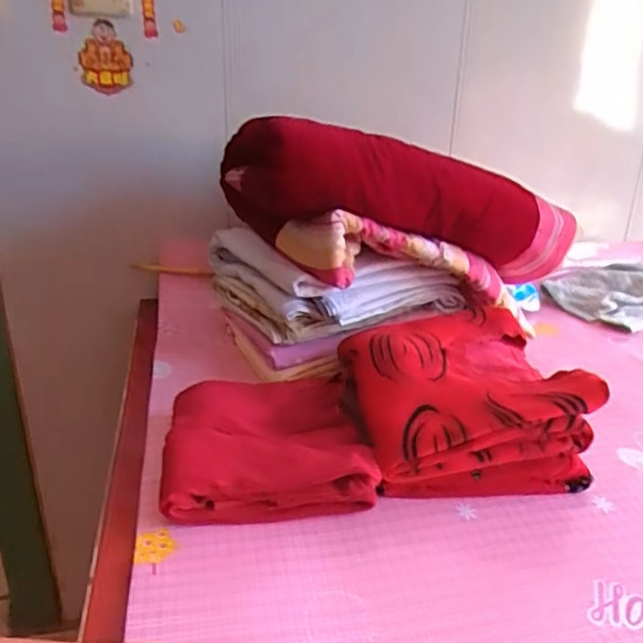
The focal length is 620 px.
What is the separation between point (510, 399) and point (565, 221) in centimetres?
34.5

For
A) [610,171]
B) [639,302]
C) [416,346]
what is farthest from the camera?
[610,171]

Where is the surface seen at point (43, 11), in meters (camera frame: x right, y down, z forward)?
(-0.395, -0.442, 0.884)

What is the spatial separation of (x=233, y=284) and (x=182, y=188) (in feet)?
0.79

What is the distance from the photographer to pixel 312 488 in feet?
1.91

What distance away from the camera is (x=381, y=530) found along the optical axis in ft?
1.91

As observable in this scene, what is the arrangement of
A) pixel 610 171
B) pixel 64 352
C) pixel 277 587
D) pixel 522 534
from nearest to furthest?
pixel 277 587
pixel 522 534
pixel 610 171
pixel 64 352

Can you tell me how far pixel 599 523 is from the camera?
59.3 cm

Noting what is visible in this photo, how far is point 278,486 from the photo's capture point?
0.58m

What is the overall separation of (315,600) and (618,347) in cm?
71.3

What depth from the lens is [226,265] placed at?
36.36 inches

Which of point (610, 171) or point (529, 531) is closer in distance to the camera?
point (529, 531)

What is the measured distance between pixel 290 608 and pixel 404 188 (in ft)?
1.62

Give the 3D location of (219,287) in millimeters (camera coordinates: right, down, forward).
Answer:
(-152, -51, 930)

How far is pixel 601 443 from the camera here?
0.70 meters

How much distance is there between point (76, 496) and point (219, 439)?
117.1 centimetres

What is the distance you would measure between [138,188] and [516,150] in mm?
702

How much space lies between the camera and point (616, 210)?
127.0 cm

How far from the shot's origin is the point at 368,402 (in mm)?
653

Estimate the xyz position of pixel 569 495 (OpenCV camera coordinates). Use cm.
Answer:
(24.9, 17.4, 62.2)

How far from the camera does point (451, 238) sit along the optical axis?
0.84m

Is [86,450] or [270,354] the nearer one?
[270,354]
